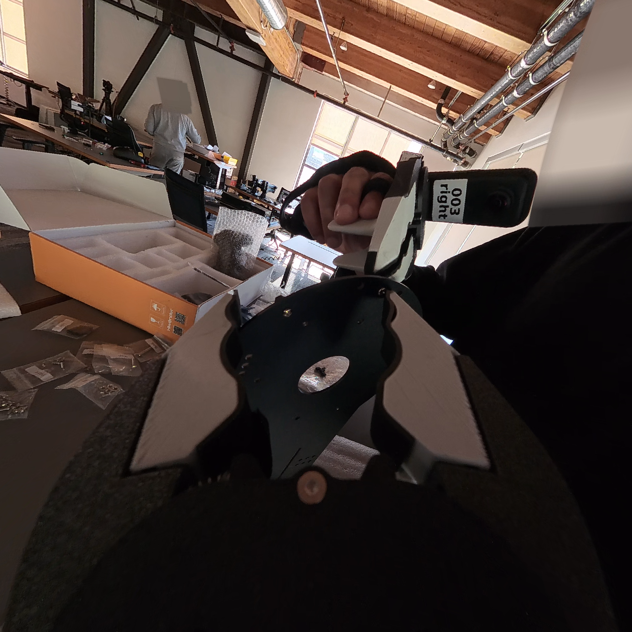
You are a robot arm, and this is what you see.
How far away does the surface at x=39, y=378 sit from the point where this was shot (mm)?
The camera is 312 millimeters from the surface at x=39, y=378.
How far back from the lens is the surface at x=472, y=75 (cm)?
Roughly 349 centimeters.
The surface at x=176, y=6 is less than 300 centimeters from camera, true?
No
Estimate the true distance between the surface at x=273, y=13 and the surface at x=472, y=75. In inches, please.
About 104 inches.
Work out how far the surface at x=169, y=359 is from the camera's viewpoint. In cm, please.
Depth: 9 centimeters.
